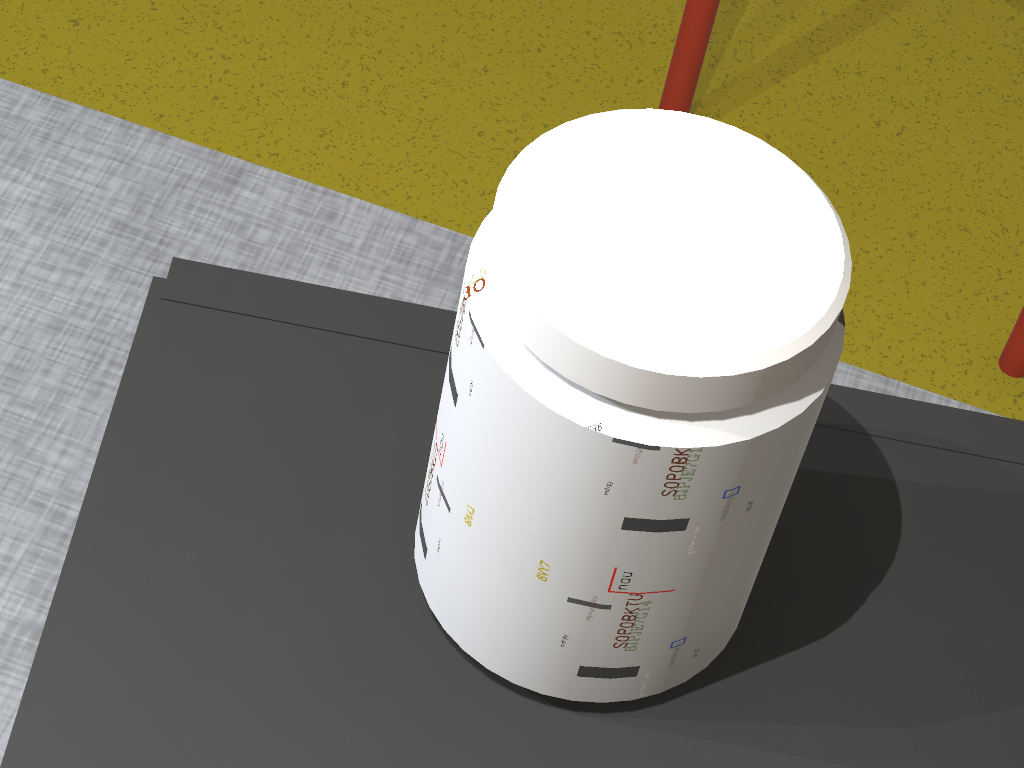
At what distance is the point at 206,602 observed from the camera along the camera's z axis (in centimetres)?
54.8

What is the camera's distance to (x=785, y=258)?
1.564 feet

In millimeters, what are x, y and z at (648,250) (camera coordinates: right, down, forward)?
(27, -27, 473)

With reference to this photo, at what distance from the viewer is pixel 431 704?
0.539 meters

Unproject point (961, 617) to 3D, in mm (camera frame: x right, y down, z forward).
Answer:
(109, 57, 576)

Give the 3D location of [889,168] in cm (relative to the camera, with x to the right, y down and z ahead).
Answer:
(34.7, -19.8, 218.8)

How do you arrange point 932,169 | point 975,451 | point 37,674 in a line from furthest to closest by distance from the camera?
point 932,169, point 975,451, point 37,674

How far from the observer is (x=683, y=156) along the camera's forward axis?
19.35 inches

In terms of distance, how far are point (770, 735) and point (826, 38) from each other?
71.27 inches

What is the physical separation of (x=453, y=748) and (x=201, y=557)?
0.076 meters

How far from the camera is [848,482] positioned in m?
0.598

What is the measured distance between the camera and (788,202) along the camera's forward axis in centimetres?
48.7

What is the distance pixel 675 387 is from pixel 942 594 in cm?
15.1

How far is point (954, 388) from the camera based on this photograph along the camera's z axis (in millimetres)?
2025

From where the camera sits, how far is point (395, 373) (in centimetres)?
60.0

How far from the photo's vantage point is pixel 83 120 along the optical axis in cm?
102.4

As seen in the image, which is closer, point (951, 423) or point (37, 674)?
point (37, 674)

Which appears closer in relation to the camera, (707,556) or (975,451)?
(707,556)

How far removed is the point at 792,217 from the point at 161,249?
1.767 ft

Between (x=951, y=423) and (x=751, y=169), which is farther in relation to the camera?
(x=951, y=423)

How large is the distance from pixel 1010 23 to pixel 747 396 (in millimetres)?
1966

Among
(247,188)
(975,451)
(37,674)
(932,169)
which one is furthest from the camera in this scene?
(932,169)

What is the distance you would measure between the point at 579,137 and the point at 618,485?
73mm
